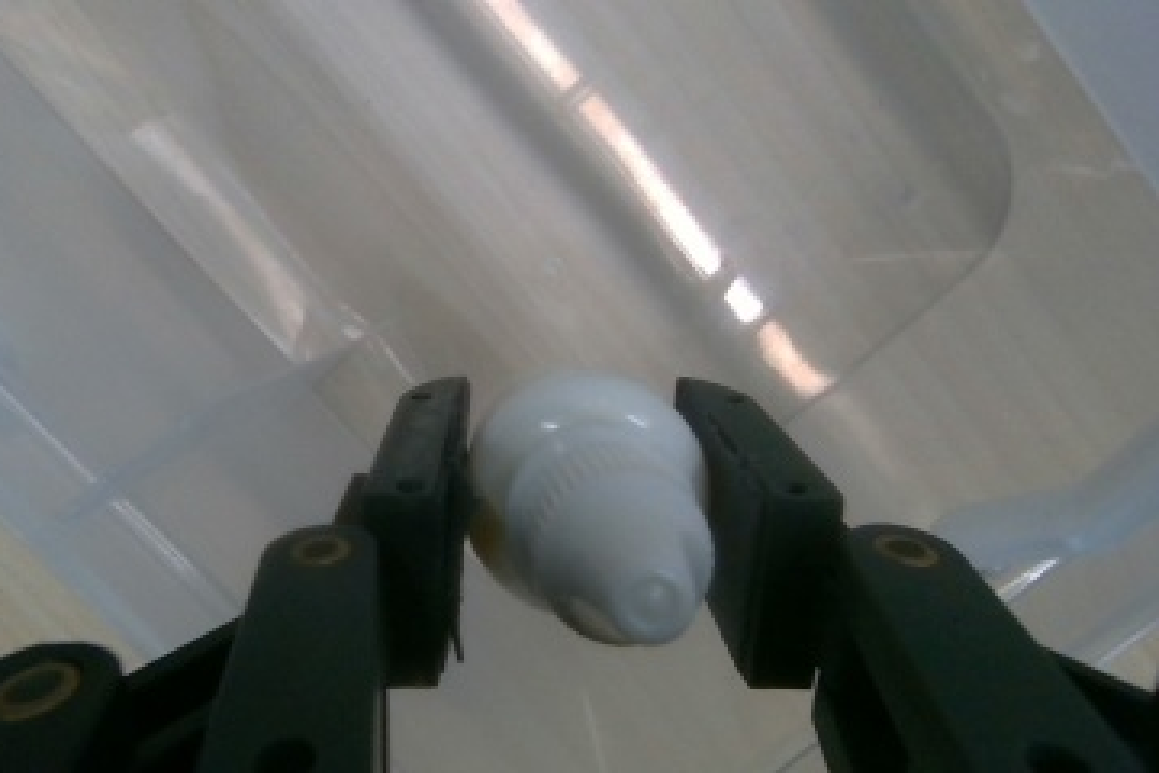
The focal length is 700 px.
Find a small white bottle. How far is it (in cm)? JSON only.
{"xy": [590, 516], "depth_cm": 7.4}
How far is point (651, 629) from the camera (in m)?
0.070
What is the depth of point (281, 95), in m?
0.173
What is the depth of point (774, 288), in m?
0.182
